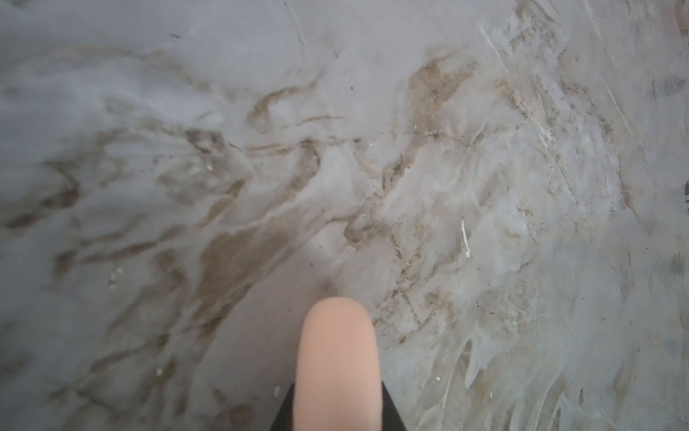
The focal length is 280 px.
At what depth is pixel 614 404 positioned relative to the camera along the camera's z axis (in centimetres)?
20.8

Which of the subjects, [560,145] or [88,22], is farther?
[560,145]

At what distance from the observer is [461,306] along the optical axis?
0.140m

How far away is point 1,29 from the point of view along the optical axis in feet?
0.237

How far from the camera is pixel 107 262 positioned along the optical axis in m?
0.075

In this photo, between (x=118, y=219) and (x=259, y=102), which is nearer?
(x=118, y=219)

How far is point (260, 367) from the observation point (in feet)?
0.295

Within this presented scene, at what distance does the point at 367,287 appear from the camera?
0.115m

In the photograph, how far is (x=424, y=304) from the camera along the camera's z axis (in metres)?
0.128

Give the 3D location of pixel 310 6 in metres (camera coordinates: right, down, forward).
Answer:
(-0.014, -0.077, 0.119)

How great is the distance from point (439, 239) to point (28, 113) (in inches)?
5.82

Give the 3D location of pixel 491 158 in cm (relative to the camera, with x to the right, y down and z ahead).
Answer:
(8.3, -2.9, 16.7)

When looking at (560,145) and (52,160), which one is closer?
(52,160)

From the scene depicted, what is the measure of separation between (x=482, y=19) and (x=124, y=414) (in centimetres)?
23.7

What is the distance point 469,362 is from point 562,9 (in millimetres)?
253

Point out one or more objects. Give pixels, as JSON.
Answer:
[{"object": "pale pink round charging case", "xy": [337, 379]}]

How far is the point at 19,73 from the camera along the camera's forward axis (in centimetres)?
7.2

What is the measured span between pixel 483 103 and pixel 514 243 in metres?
0.077
